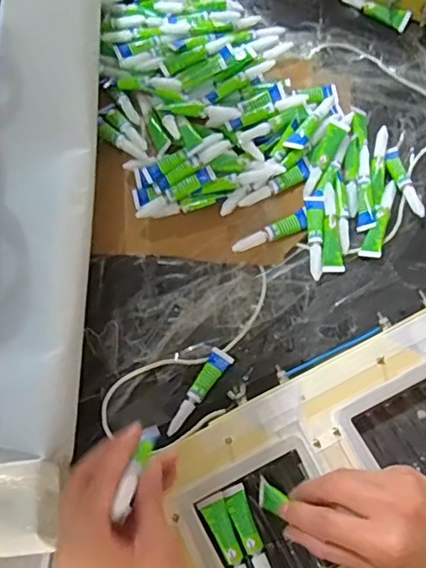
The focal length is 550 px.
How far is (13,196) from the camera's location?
0.455 metres

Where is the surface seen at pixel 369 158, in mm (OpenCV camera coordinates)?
(150, -118, 523)

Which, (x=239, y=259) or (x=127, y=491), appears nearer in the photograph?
(x=127, y=491)

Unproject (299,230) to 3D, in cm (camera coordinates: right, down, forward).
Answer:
(8.1, -4.8, 50.7)

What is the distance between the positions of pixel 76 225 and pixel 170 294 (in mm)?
102

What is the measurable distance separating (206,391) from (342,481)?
0.522ft

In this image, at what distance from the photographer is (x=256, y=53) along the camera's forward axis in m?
0.568

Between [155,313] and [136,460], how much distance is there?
0.175m

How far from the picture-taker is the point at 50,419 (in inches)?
15.90

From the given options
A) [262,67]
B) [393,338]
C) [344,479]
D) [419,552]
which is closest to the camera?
[419,552]

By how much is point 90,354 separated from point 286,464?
19.6cm

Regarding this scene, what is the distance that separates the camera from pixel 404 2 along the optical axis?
58.3 cm

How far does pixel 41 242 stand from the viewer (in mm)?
447

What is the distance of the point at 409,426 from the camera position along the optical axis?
417 mm

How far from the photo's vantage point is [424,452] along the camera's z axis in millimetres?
410

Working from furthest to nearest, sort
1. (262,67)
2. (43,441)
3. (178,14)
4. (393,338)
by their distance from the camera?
1. (178,14)
2. (262,67)
3. (393,338)
4. (43,441)

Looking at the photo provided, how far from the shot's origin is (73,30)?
0.514 metres

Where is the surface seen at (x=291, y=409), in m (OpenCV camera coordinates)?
(0.062, 0.099, 0.421)

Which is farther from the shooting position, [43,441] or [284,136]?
[284,136]

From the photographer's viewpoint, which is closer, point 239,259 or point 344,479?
point 344,479

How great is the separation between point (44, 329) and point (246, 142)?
0.831 feet

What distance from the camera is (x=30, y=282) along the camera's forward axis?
0.433m

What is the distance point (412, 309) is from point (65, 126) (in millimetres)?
336
